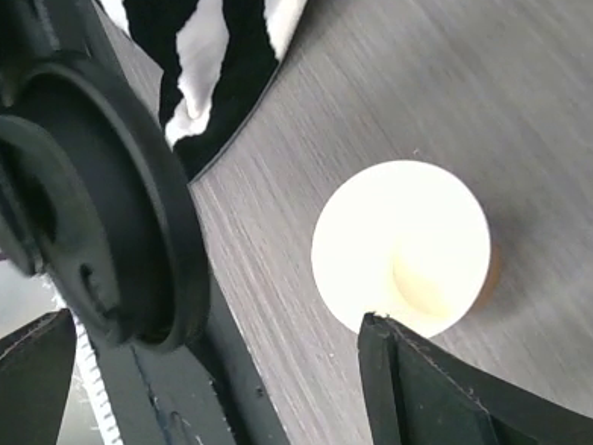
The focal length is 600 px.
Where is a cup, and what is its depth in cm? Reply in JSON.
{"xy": [402, 252], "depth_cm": 37.5}
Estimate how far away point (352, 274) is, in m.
0.324
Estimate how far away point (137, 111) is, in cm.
14.0
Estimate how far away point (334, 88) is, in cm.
41.7
